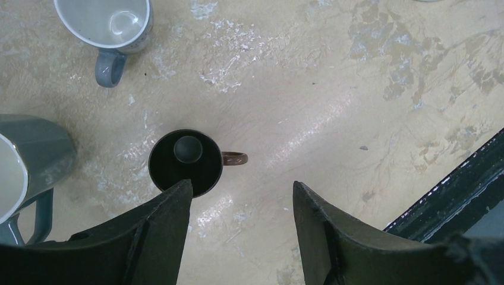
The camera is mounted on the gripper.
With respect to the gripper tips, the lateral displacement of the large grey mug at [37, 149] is 16.7 cm to the left.
